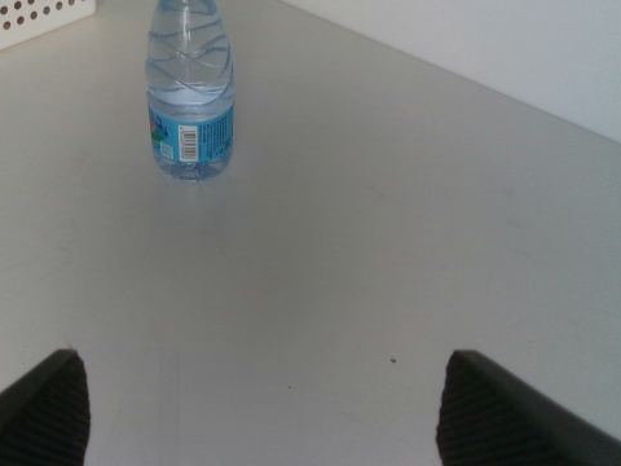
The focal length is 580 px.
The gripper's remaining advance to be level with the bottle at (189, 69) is 31.5 cm.
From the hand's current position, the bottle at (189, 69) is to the left.
